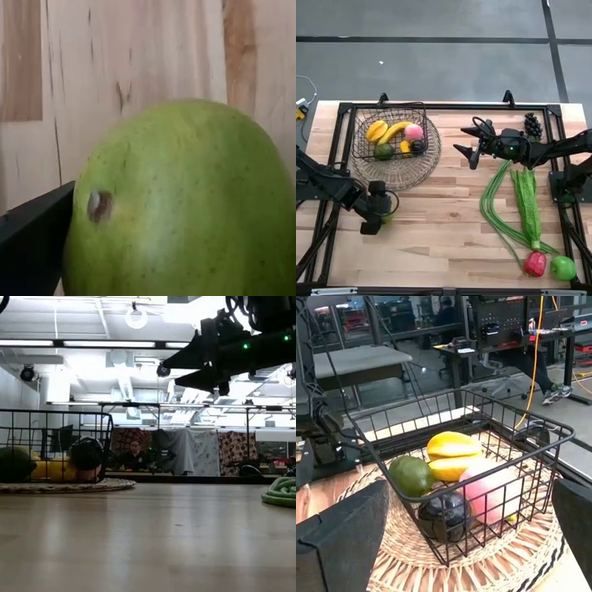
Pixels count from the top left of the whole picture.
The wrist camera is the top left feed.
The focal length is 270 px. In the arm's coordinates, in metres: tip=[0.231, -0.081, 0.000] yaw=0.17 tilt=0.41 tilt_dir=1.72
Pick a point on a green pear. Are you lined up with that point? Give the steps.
Green pear: pixel (183, 204)
Spot straight below the gripper: (185, 195)
Offset right in the image ≈ -0.005 m
Offset up in the image ≈ 0.003 m
Image right, in the arm's axes = (cos(yaw), sin(yaw)) = (cos(0.17), sin(0.17)) = (0.986, 0.169)
Image up, in the arm's axes = (-sin(yaw), cos(yaw)) = (-0.169, 0.986)
Move = offset right · image right + offset up · image up = -0.005 · (0.986, 0.169) + 0.003 · (-0.169, 0.986) = (-0.005, 0.002) m
Target = tip + move = (0.231, -0.081) + (-0.005, 0.002) = (0.226, -0.079) m
Distance to move = √((-0.005)² + 0.002²) = 0.005 m
Lined up (within 0.02 m)? 0.005 < 0.02, so yes
